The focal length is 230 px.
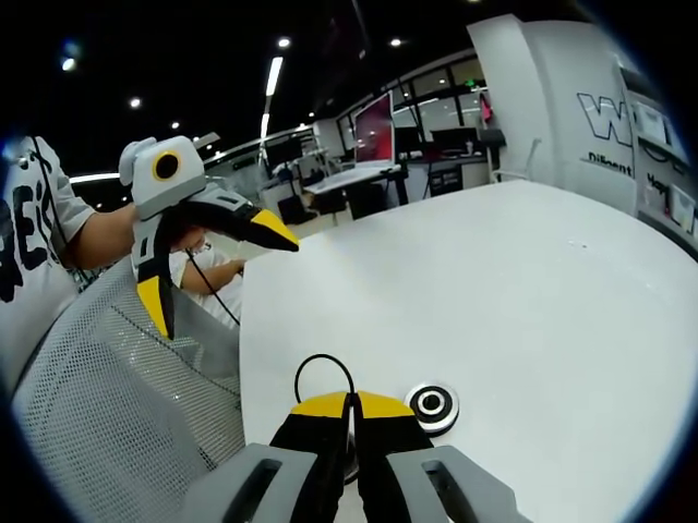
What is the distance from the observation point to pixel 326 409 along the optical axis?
0.271ft

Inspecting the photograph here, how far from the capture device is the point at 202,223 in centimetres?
18.4

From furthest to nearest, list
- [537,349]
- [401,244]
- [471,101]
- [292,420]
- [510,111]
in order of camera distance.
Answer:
[471,101], [510,111], [401,244], [537,349], [292,420]

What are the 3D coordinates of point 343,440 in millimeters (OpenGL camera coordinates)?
(-3, -55, -64)

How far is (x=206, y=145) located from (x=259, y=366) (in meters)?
5.133

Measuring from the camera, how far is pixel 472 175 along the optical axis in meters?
1.902

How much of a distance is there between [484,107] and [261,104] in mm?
3468

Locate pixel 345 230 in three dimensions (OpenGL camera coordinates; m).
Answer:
(-0.016, 0.116, -0.549)

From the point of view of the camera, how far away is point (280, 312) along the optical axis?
31.1 cm

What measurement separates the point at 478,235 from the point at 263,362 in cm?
40.7

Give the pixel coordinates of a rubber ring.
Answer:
(324, 355)

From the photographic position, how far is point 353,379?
0.194 metres

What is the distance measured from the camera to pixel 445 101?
250.8 cm

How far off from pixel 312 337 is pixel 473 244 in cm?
30.2

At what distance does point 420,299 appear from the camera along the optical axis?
10.64 inches

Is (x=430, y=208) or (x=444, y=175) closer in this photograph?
(x=430, y=208)

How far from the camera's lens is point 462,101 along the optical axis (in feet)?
7.300

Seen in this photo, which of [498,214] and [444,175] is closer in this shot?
[498,214]
